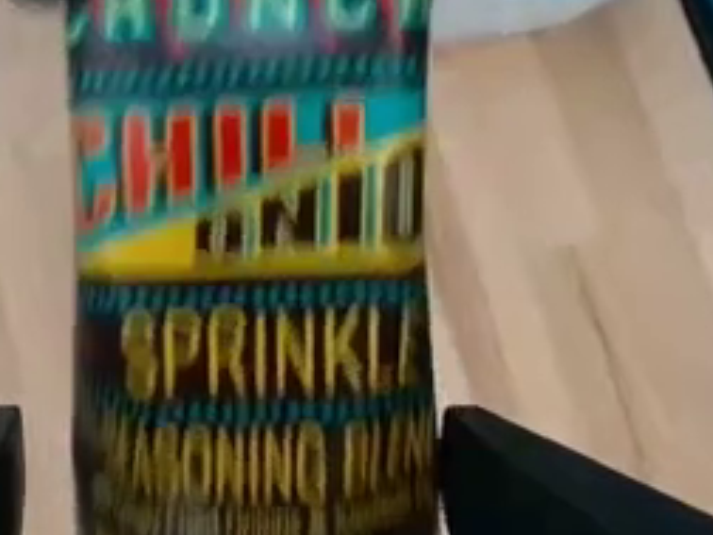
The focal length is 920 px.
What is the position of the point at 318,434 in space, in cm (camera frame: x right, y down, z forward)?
(-0.4, 1.6, 9.0)

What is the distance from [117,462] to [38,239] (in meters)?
0.300

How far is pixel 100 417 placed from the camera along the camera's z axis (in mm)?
91

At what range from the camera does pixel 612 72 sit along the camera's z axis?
50.3 cm

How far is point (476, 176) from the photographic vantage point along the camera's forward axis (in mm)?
456

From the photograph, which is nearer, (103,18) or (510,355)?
(103,18)

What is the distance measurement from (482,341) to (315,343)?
35.0 centimetres

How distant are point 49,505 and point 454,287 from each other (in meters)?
0.205

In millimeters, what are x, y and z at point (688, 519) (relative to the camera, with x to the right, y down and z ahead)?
(27, 21, 83)

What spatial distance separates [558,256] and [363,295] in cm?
38.0

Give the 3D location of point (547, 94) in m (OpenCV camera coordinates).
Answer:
(0.089, -0.084, 0.484)

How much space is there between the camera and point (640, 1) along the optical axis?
20.49 inches

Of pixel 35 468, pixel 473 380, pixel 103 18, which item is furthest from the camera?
pixel 473 380

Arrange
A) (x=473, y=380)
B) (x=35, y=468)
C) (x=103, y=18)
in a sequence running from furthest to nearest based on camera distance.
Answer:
(x=473, y=380), (x=35, y=468), (x=103, y=18)

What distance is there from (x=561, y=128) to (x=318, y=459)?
1.355 feet

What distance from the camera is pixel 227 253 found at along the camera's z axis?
8.8cm

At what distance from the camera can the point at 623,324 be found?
46.5 cm

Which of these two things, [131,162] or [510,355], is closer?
[131,162]

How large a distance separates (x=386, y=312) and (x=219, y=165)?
22 mm

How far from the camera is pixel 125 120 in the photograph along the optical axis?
0.287 feet

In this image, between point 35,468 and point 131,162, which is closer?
point 131,162

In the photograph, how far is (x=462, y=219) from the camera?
0.447 metres

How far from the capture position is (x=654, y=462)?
1.481ft
